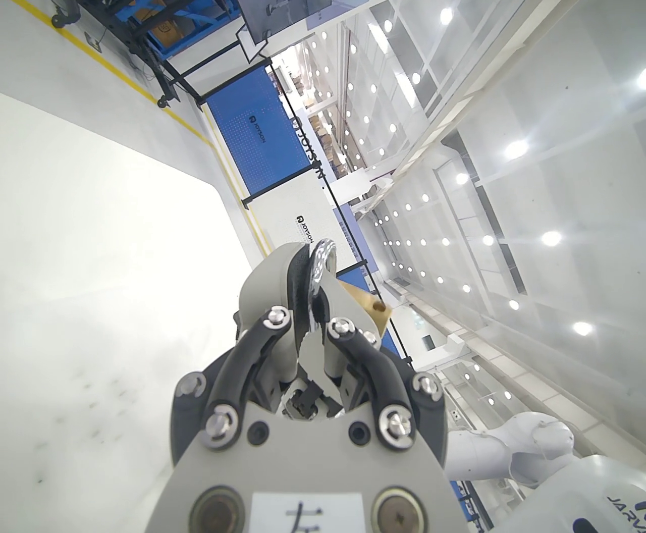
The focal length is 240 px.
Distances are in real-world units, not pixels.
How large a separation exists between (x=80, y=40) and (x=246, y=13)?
127.2 cm

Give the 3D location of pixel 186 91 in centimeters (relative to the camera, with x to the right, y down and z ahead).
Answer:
(-154.1, -212.9, 280.4)

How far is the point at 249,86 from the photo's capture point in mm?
2974

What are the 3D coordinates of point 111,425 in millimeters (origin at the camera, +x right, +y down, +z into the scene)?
(-190, 149, 212)

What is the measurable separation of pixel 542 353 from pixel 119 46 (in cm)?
947.6

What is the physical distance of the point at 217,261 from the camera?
0.538m

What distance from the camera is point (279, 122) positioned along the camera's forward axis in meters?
3.019

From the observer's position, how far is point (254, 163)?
3133 mm

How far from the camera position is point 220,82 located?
9.668 feet

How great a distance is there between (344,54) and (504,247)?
23.564ft

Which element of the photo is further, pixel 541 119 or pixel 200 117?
pixel 541 119

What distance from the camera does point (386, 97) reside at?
6.701 m

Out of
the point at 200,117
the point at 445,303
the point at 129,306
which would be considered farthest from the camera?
the point at 445,303

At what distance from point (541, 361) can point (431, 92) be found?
25.207ft

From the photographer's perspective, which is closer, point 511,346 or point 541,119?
point 541,119

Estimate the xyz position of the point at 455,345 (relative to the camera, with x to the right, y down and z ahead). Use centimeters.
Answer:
(412.6, 230.2, 687.7)

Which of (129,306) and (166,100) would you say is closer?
(129,306)

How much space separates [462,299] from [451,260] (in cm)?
132.9

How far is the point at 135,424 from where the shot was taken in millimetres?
234

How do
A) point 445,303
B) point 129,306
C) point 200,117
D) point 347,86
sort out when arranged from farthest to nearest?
point 445,303 > point 347,86 > point 200,117 > point 129,306

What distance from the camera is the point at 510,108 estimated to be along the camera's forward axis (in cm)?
502.9

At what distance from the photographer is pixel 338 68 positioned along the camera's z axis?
7106mm

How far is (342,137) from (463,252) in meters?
5.345
